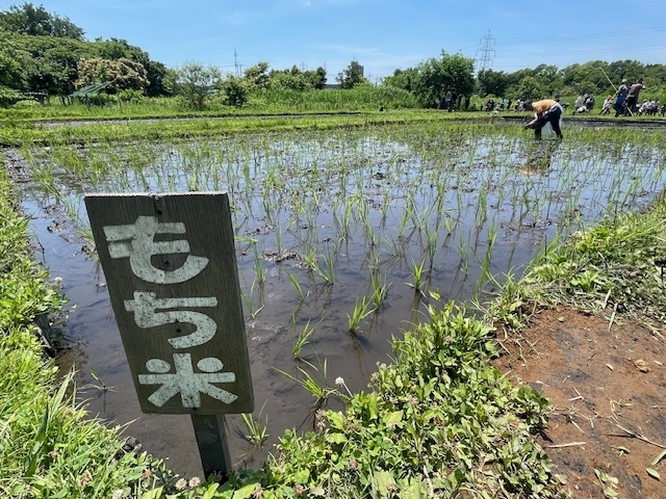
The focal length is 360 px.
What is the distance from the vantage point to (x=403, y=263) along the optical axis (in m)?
3.82

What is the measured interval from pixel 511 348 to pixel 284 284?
2040 mm

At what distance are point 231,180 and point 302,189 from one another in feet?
3.95

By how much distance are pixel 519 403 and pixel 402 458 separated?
0.66m

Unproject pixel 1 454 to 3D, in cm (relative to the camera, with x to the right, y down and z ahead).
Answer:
(-120, 74, 129)

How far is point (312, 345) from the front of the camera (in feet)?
8.84

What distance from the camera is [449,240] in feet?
14.1

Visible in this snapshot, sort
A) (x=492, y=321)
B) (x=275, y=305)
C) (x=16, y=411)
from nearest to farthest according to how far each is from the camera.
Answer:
1. (x=16, y=411)
2. (x=492, y=321)
3. (x=275, y=305)

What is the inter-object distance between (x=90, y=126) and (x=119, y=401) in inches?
488

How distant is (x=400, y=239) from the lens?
14.1ft

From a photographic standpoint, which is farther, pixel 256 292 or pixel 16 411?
pixel 256 292

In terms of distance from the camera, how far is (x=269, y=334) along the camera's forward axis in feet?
9.20

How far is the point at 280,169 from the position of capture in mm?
6750

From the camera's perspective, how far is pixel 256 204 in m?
5.36

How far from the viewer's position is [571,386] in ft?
6.19

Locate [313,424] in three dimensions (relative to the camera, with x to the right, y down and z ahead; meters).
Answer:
(-0.11, 1.03, 2.10)

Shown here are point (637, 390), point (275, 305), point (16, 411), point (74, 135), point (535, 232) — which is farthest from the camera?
point (74, 135)

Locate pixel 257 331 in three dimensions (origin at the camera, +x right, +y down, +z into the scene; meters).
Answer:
(-0.60, 0.65, 2.83)

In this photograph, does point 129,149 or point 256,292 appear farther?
point 129,149

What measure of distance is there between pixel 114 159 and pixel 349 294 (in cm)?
565

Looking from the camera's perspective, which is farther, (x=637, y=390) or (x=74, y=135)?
(x=74, y=135)

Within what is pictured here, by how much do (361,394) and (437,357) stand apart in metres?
0.56

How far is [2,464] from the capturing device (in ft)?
4.18
